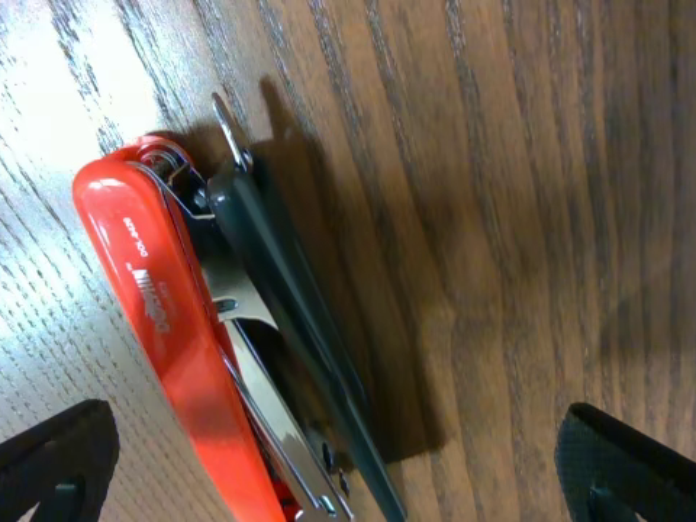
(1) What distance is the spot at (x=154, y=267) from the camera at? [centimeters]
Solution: 7.7 cm
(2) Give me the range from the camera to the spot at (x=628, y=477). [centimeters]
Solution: 7.6 cm
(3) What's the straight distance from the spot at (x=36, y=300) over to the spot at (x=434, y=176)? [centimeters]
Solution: 9.4 cm
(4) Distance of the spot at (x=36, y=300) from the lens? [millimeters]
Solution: 106 mm
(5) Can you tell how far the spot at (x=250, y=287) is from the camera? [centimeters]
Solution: 8.4 cm
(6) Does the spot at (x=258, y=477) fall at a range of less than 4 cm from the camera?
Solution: No
